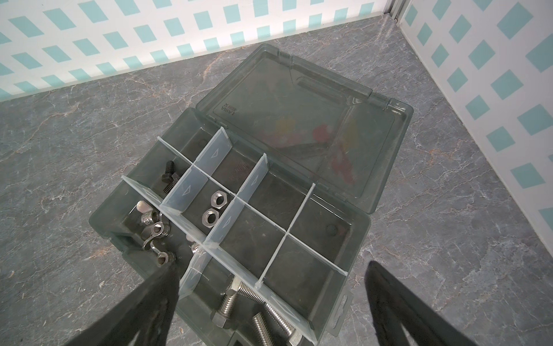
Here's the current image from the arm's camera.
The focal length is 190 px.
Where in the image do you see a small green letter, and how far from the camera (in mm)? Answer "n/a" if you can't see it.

n/a

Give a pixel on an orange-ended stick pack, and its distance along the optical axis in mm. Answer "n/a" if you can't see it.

n/a

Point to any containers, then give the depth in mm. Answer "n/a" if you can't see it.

x=324, y=231, 265 millimetres

